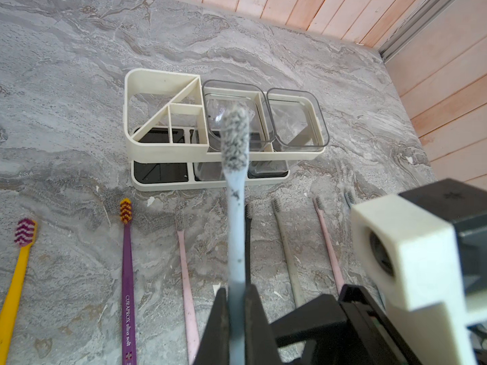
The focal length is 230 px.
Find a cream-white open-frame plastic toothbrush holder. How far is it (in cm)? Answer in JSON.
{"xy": [180, 86], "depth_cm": 23.9}
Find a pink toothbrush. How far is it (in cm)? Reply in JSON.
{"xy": [316, 200], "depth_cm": 36.7}
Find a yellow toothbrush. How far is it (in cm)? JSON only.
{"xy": [26, 228], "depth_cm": 22.2}
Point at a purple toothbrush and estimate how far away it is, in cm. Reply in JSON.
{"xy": [128, 323], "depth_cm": 22.7}
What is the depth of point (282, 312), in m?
0.29
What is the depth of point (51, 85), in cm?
29.5
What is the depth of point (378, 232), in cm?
8.8
